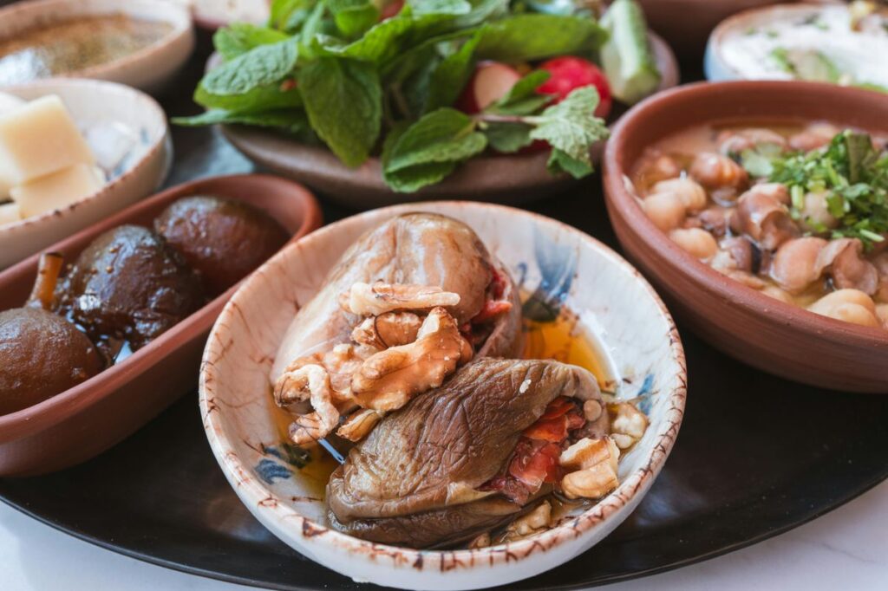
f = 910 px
Relative to the camera, the walnut half at (411, 365) sits at a depth of 0.225 m.
Judging by eye, the white cheese cube at (57, 190) is 0.322 m from the camera.
A string stretched from the stuffed eggplant at (476, 454) to the walnut half at (411, 365) would measure 0.027 m.
The stuffed eggplant at (476, 454) appears at a camera distance of 0.219 m.
When the walnut piece at (395, 298) and the red radish at (576, 79) are compared by camera distance, the farther is the red radish.
Measured from the camera, the point at (561, 256) is 0.288 m away.
When the point at (698, 402) and the point at (56, 416) are compared by distance to the camera, the closer is the point at (56, 416).
In this image, the depth of the point at (84, 500) is roughly 0.248 m.
